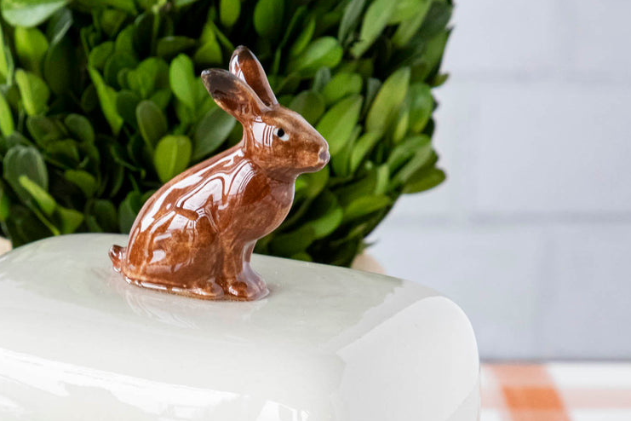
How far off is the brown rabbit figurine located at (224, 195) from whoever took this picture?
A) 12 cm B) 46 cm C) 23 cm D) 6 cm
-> B
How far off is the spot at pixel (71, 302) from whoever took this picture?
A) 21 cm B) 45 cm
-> B
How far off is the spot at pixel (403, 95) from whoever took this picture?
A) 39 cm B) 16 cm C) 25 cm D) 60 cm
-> D
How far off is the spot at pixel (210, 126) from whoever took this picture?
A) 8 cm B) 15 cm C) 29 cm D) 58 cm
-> D
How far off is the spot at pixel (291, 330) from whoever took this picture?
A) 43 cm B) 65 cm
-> A
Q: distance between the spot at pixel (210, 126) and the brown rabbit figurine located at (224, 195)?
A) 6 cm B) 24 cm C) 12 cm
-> C
